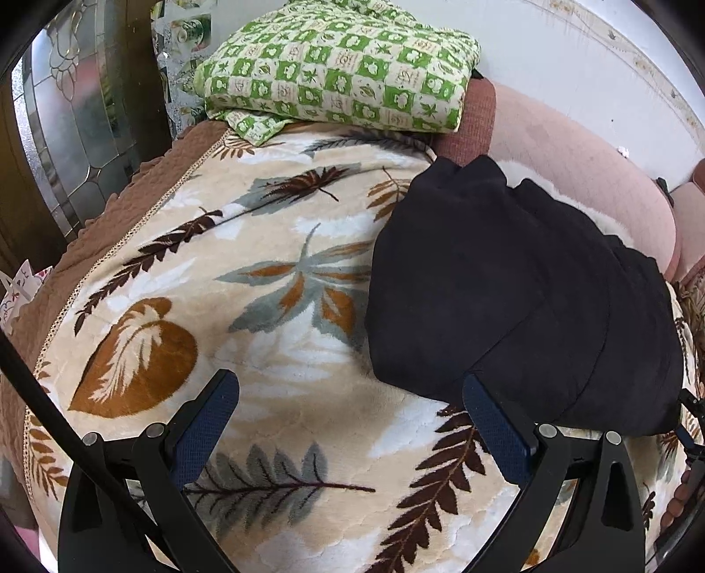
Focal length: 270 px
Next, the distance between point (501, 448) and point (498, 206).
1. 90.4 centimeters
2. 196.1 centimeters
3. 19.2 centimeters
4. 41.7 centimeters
3
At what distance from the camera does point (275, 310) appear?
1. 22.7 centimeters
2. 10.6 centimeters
1
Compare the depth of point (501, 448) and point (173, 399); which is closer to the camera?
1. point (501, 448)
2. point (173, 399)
1
